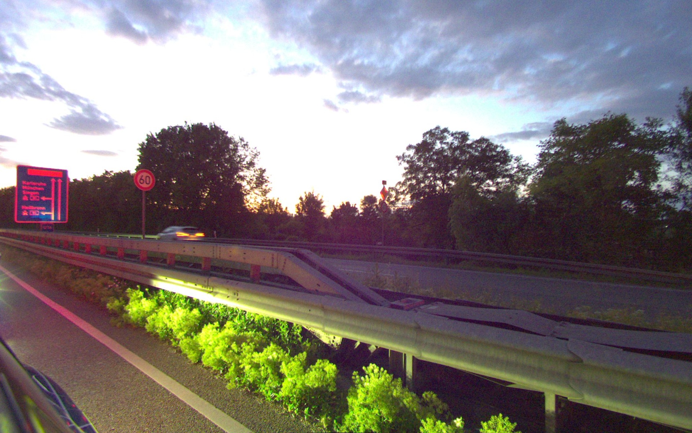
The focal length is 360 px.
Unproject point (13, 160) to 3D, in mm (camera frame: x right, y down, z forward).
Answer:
(-18759, -3072, 20649)

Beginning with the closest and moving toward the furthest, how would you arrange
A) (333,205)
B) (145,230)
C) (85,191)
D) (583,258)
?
(583,258) → (145,230) → (85,191) → (333,205)

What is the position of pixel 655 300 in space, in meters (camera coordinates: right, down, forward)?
(7.24, 1.90, 8.29)

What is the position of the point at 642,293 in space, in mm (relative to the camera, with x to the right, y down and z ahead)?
(7792, 1965, 9268)

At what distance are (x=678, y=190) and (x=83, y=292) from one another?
19399 mm

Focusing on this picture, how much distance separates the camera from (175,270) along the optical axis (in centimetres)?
656

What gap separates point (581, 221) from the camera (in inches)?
657

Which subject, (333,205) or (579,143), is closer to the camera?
(579,143)

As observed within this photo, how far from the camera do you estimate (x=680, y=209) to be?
1457 cm

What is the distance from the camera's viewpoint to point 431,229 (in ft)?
126

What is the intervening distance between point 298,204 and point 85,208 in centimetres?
4024

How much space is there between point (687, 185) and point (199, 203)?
33.2 m

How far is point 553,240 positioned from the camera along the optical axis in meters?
16.3

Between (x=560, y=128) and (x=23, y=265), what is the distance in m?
20.3

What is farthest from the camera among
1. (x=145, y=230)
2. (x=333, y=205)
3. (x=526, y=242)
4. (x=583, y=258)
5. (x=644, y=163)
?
(x=333, y=205)

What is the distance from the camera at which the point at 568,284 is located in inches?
430

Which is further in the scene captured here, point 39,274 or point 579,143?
point 579,143

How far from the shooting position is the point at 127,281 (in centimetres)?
717

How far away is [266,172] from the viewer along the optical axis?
37.1 metres

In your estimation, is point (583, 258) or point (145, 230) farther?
point (145, 230)

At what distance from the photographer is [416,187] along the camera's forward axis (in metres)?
33.4

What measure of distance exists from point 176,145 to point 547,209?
108 feet

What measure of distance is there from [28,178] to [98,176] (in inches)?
1497
